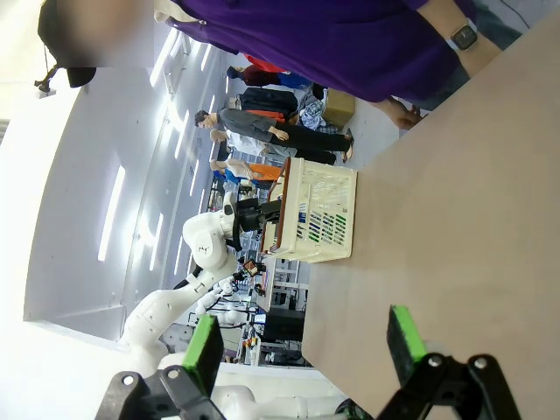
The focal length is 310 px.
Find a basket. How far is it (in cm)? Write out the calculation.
Position in the image: (317, 220)
Edges: (282, 207), (353, 217)
Span in the image = sqrt((353 - 282)^2 + (217 - 207)^2) = 72 px
Actual span: about 19.9 cm
Depth = focal length * actual span / span in the image = 310 * 19.9 / 72 = 85.7 cm
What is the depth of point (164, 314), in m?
0.859
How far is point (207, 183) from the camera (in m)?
5.822
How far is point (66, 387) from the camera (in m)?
1.387
